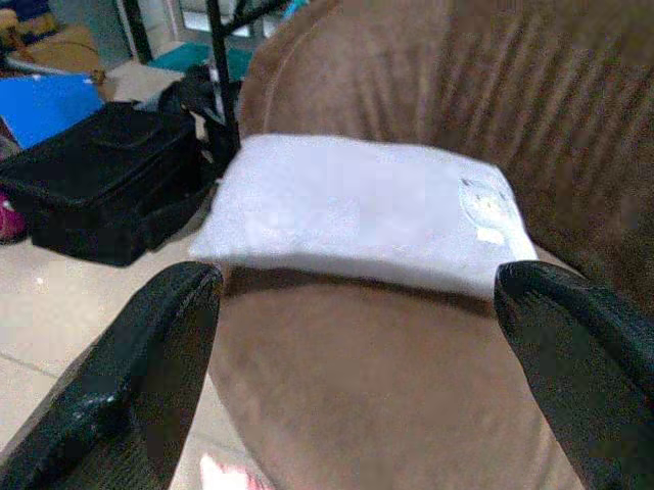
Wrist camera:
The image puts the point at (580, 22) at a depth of 57 centimetres.
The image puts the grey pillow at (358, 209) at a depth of 50 centimetres.
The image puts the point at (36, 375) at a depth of 89 centimetres.
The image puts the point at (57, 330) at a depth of 97 centimetres.
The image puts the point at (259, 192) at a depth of 51 centimetres.
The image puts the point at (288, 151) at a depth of 55 centimetres.
